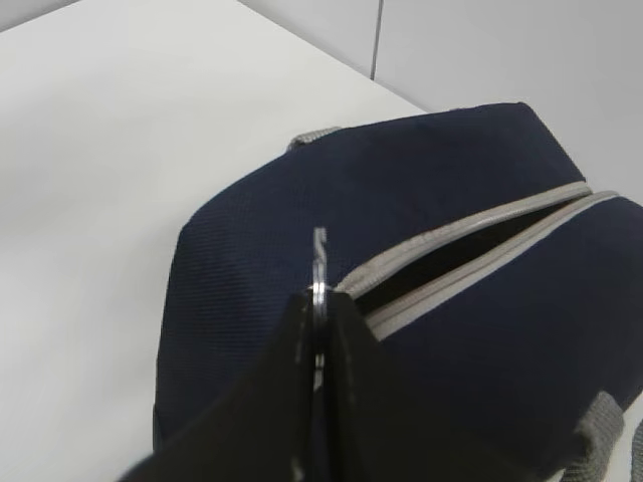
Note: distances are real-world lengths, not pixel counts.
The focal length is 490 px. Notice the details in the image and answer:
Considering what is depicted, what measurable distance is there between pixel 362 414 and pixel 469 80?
0.493m

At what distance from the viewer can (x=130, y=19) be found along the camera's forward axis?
0.696 metres

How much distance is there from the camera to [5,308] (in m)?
0.410

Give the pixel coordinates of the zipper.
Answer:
(480, 265)

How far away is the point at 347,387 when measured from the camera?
0.257ft

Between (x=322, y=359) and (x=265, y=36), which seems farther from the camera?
(x=265, y=36)

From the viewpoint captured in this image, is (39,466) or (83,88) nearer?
(39,466)

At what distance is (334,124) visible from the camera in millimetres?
555

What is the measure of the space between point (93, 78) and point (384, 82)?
0.356 m

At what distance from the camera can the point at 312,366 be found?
0.091 metres

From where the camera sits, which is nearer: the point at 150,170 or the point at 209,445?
the point at 209,445

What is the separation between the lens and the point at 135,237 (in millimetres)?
457

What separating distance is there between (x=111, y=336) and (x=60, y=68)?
1.308 ft

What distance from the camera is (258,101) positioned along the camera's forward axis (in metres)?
0.581

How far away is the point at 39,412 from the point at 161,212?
7.64 inches

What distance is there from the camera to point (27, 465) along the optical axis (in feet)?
1.096

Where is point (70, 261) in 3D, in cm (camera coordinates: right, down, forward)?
(-22.4, 3.5, 44.0)

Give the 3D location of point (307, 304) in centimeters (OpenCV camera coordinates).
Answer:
(-0.3, 1.8, 10.8)
